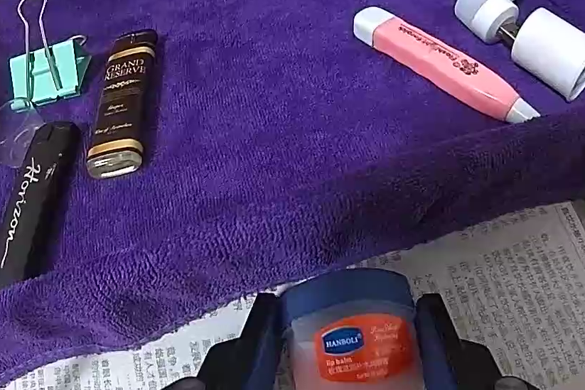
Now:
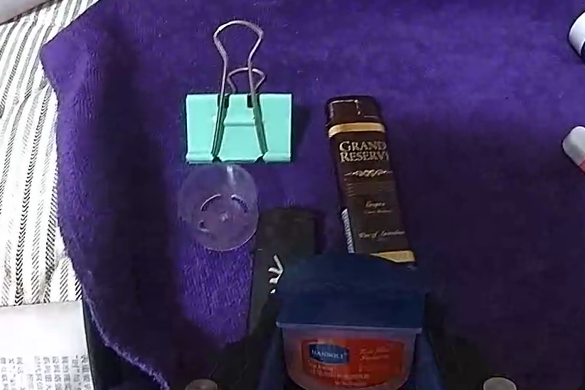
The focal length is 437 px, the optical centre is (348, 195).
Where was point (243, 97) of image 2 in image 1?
[41, 51]
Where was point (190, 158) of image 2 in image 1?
[13, 105]
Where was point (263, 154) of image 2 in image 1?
[58, 92]
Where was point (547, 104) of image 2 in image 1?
[355, 1]
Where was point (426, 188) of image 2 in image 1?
[184, 92]
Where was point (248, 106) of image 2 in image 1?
[45, 57]
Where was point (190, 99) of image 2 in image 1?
[11, 61]
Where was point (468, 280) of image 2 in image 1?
[200, 165]
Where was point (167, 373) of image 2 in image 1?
out of view
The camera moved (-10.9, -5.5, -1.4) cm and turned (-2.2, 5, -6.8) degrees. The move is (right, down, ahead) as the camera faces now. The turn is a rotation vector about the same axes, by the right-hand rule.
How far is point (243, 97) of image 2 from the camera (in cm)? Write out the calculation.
In image 1: (41, 51)
Lens distortion: too large to triangulate
Estimated depth: about 16.0 cm
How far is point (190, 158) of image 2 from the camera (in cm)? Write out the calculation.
In image 1: (13, 105)
Lens distortion: too large to triangulate
Estimated depth: about 16.2 cm
